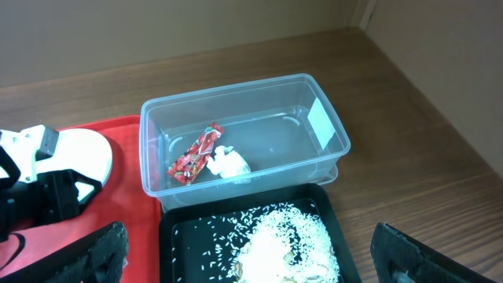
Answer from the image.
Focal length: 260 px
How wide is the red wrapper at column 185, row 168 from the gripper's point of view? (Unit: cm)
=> 4.1 cm
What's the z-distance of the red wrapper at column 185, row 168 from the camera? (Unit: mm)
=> 458 mm
